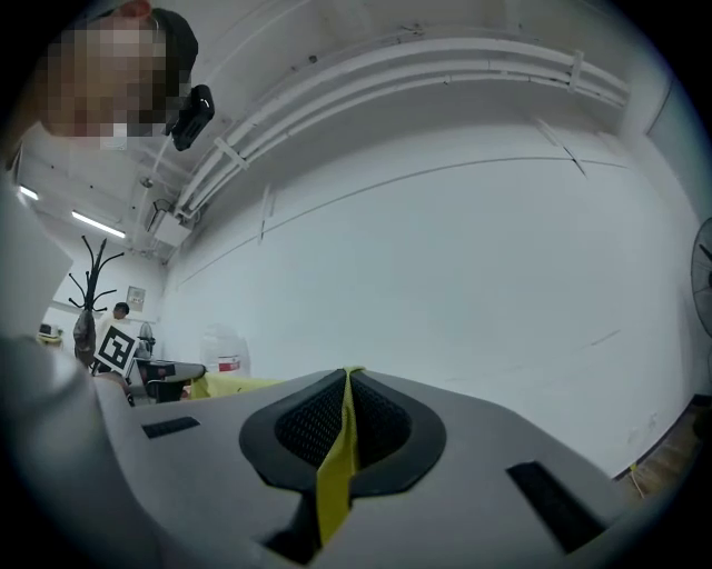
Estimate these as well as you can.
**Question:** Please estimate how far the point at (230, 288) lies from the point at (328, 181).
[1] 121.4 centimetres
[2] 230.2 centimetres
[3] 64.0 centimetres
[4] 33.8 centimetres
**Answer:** [1]

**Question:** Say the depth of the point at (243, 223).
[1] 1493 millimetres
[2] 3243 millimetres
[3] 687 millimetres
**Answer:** [1]

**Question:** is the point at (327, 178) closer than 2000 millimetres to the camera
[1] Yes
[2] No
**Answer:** [1]

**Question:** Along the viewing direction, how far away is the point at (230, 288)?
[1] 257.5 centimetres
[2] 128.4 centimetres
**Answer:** [2]

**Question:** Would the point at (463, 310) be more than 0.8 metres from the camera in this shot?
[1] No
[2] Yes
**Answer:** [1]

